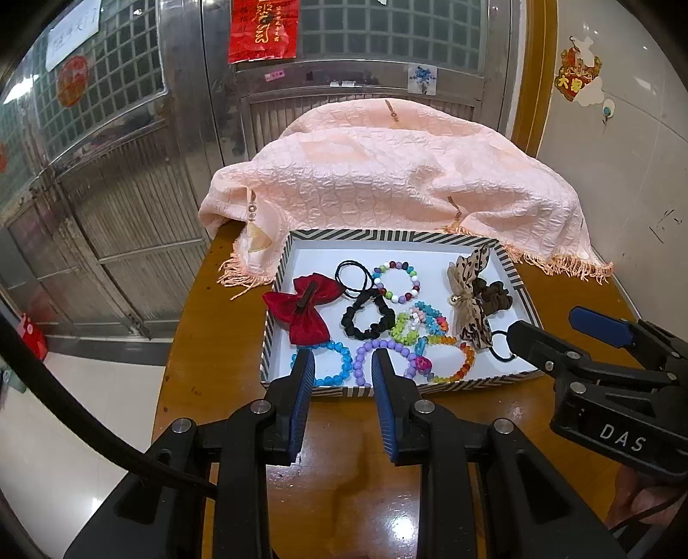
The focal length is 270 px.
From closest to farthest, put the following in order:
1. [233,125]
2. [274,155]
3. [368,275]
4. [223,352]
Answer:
[223,352], [368,275], [274,155], [233,125]

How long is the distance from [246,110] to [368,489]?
29.53 inches

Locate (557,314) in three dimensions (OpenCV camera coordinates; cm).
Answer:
(33.6, 4.1, 31.6)

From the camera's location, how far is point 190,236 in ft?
2.54

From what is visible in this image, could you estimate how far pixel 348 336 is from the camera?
0.977 feet

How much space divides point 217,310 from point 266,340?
4.67 inches

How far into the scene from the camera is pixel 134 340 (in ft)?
3.85

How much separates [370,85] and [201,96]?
41.8cm

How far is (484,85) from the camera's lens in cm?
47.4

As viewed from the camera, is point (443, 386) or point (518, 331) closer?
point (518, 331)

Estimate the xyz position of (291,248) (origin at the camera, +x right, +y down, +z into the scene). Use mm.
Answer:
(-75, -57, 367)

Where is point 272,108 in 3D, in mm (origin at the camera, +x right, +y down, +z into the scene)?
(-177, -443, 522)

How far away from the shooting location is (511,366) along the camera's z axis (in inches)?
10.48

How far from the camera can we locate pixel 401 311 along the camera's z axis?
1.051 feet

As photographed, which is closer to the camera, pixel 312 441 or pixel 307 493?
pixel 307 493

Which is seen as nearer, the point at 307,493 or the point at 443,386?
the point at 307,493

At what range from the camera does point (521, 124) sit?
0.51 m

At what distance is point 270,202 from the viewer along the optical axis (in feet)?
1.31

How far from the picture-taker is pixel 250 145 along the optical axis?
587mm

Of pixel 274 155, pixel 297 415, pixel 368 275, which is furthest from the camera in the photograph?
pixel 274 155

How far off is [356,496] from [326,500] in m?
0.03

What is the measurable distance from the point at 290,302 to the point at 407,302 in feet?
0.48

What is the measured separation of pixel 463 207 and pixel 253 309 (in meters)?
0.39
